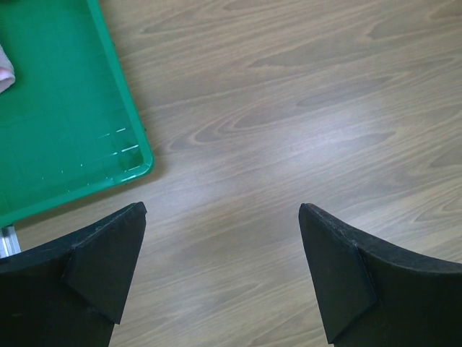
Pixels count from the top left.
Sideways, where's the green tray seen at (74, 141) compared to the fingertips?
Answer: 20.3 centimeters to the left, roughly.
find the forward offset of the green tray from the fingertips along the gripper's axis
Answer: About 19.0 centimeters, forward only.
